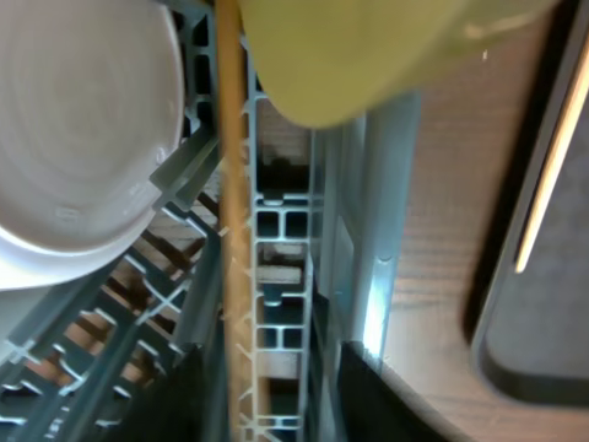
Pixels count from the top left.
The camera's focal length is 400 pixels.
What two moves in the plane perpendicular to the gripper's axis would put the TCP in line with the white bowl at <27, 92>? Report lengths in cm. left: 4.7, up: 6.1
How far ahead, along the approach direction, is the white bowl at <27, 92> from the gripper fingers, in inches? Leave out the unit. 0.5
